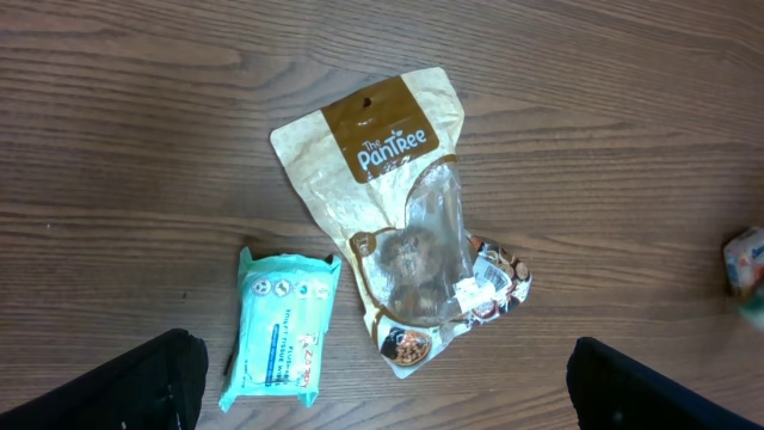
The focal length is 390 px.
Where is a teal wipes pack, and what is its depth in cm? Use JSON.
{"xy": [281, 323], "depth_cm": 29.3}
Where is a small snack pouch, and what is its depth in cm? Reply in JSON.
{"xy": [484, 287], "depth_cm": 30.6}
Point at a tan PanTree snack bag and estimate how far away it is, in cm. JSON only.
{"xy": [406, 203], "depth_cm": 30.1}
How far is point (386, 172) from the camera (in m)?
0.288
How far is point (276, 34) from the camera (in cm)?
28.5
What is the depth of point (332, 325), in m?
0.331
